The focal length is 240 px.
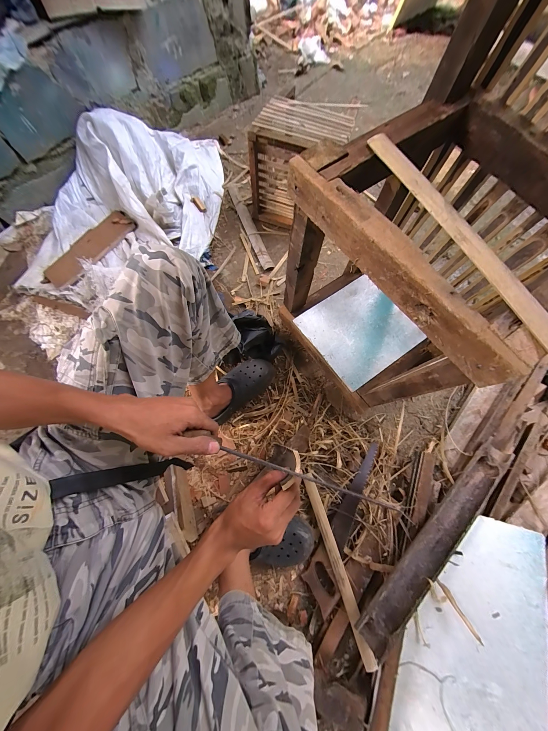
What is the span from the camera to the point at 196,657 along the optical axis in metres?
0.326

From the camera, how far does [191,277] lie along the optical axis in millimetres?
372

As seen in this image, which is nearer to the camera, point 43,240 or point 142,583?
point 142,583

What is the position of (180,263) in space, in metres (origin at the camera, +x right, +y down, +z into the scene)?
(-0.143, -0.157, 0.369)

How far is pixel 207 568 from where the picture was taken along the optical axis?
309mm

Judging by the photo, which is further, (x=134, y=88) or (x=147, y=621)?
(x=134, y=88)

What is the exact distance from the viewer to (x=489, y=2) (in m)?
0.307

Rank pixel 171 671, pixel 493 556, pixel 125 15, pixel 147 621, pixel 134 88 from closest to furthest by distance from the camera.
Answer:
1. pixel 147 621
2. pixel 171 671
3. pixel 493 556
4. pixel 125 15
5. pixel 134 88

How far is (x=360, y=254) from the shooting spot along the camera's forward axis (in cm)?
34.7

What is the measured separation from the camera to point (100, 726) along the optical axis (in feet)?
0.770

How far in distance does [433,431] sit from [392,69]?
212.5 cm

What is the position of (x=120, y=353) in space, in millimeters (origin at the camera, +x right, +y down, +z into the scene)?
(-230, -18, 363)

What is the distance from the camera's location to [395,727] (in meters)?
0.527

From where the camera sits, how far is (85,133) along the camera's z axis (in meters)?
0.898

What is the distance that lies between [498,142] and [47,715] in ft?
3.050

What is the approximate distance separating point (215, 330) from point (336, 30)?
7.959ft

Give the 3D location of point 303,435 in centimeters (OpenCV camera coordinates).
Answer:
(9.1, 21.4, 74.2)

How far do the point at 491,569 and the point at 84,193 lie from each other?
5.974 ft

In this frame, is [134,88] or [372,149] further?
[134,88]

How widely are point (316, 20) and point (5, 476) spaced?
2856mm

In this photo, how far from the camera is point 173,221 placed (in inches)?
37.58

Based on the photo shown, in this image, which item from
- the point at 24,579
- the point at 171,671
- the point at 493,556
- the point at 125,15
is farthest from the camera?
the point at 125,15

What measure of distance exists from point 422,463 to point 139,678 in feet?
2.264
